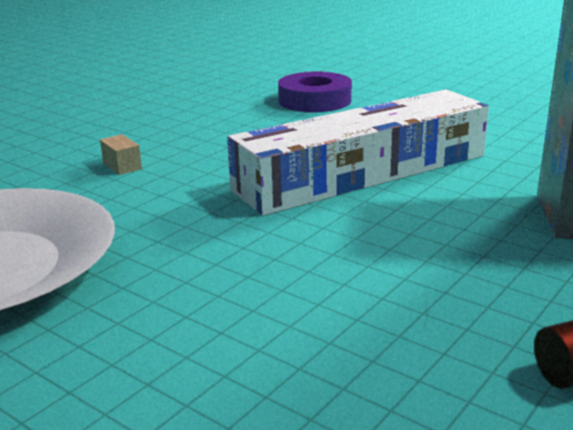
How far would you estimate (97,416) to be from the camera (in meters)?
0.309

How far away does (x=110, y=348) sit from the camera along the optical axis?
0.352 m

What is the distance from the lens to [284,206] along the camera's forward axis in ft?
1.577

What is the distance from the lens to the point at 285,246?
1.436ft

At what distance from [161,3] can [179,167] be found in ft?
2.245

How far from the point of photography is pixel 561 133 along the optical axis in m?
0.428

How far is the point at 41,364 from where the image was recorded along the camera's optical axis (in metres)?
0.342

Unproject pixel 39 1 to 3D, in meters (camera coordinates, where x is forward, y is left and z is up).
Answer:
(1.202, 0.397, 0.344)

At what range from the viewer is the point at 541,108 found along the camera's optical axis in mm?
655

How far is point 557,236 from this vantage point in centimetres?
43.6

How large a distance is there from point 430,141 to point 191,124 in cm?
21.9

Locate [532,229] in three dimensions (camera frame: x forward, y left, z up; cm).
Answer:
(44.9, -15.0, -0.9)
